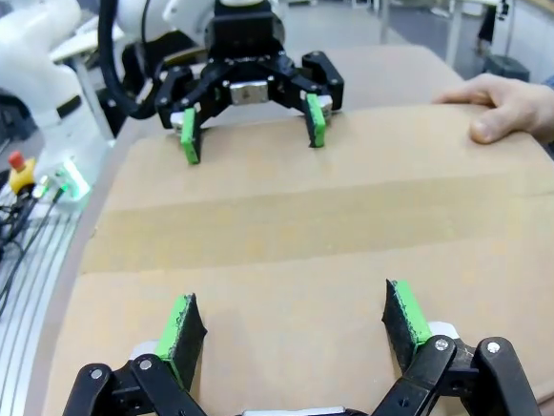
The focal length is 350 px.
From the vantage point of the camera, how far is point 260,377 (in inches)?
5.17

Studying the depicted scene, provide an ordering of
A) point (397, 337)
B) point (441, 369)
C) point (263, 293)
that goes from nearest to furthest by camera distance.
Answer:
point (441, 369) < point (397, 337) < point (263, 293)

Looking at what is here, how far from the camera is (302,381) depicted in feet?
0.42

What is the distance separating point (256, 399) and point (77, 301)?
4.43 inches

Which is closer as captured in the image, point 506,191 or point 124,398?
point 124,398

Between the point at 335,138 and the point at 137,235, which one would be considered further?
the point at 335,138

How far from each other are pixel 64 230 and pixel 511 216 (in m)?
0.67

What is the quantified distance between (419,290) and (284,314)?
0.215 ft

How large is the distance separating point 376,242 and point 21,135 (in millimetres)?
3359

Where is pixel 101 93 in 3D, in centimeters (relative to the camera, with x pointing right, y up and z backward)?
(-101.6, 66.5, -176.9)

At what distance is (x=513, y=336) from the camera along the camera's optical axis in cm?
12.7

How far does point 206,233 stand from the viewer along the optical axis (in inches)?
7.78

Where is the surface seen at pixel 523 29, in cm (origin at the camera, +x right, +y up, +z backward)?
(158.3, 116.6, -162.1)

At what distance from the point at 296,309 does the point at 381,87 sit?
1.560ft

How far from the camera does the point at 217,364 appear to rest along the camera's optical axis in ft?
0.45

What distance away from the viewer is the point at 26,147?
7.652 ft

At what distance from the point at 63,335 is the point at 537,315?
0.789 feet

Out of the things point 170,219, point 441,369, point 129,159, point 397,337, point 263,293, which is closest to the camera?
point 441,369

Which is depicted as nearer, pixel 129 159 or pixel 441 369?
pixel 441 369

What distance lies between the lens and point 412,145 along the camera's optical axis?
0.24 m

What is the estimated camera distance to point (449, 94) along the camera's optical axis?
0.28 meters

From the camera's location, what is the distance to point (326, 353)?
0.448ft

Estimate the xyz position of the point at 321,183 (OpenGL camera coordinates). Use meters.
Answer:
(0.028, 0.015, -0.219)
